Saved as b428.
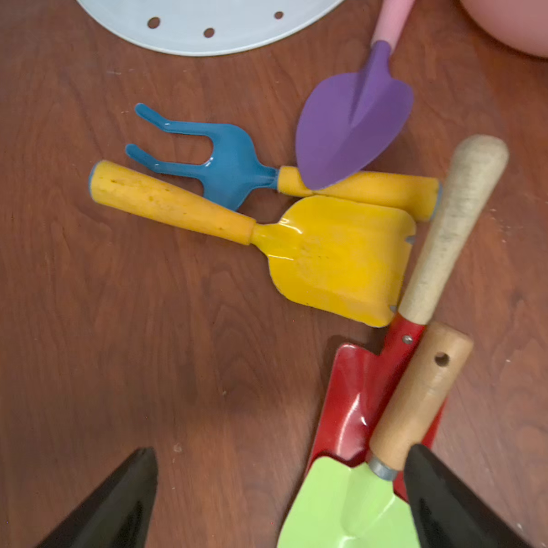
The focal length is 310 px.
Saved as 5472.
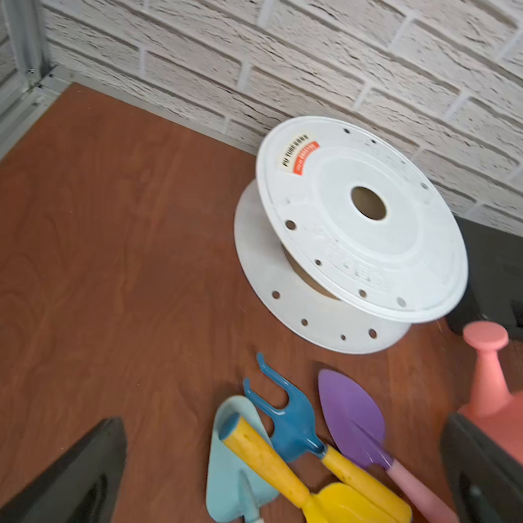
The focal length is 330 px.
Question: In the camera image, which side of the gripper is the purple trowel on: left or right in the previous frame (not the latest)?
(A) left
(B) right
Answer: B

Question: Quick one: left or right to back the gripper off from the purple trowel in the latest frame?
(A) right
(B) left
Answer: B

